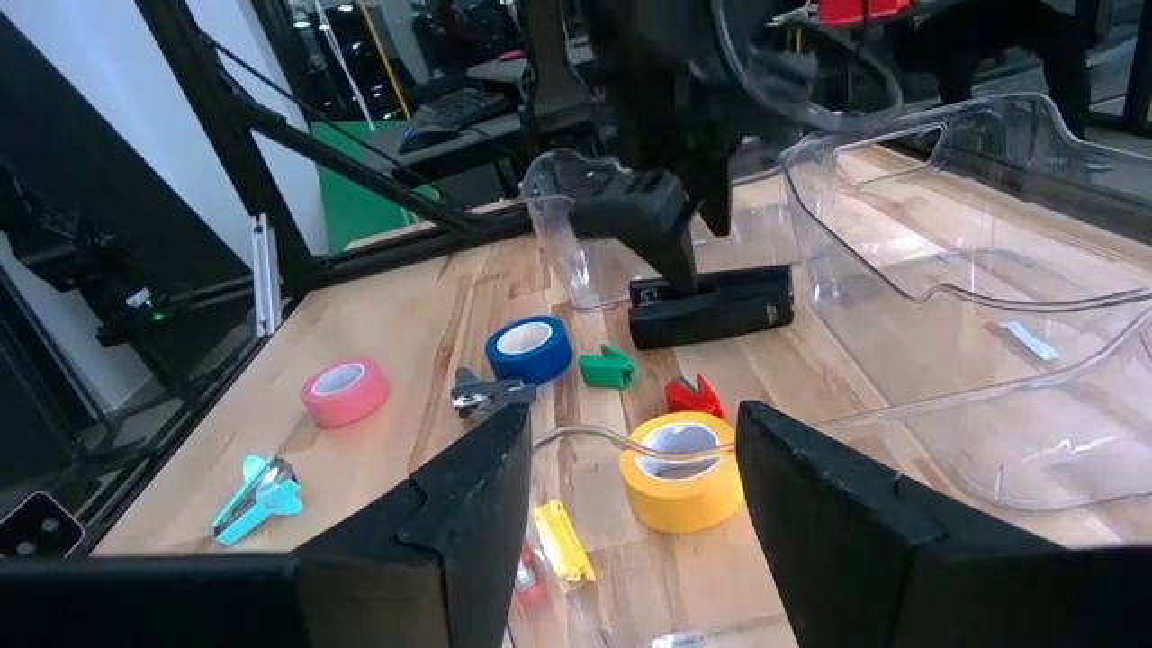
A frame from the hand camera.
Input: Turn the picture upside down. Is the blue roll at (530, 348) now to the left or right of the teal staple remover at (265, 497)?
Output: left
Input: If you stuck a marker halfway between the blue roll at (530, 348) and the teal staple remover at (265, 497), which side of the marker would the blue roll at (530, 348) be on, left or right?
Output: right
